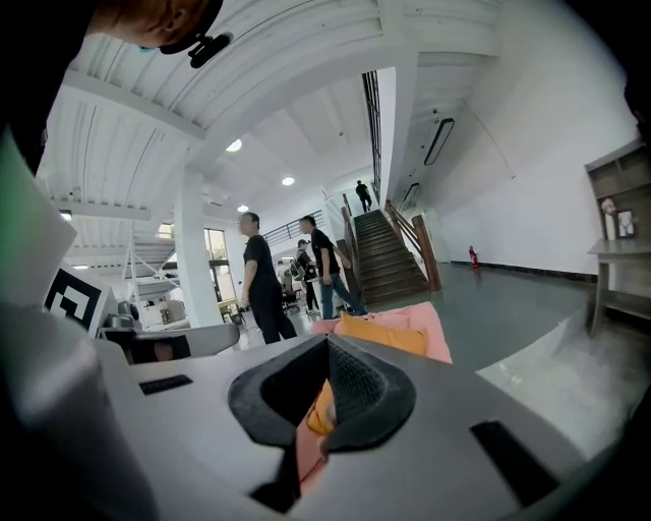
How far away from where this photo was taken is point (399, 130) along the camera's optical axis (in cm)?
161.1

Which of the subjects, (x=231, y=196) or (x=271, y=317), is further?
(x=231, y=196)

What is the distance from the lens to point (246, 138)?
146.99 inches

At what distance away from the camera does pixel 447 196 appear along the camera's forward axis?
2.966 m

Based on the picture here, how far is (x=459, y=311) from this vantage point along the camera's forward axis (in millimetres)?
1419

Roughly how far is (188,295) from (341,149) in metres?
6.815

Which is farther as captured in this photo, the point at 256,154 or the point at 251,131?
the point at 256,154

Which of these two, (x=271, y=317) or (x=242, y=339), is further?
(x=242, y=339)

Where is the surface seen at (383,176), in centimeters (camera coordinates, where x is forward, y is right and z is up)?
(333.2, 138.0, 199.9)

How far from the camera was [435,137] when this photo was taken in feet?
5.375

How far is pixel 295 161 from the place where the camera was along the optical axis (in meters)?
5.506

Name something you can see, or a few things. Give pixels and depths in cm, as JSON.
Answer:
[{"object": "cushion", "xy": [381, 335], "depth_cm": 55.4}]

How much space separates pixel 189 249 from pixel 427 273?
3.172 m

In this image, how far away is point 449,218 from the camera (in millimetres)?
3212

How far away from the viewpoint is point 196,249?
47.86 inches

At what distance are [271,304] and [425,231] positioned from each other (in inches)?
97.95

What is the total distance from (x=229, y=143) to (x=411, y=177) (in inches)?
161.62

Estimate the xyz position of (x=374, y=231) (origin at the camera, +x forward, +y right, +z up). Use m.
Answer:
(4.769, 1.539, 0.887)
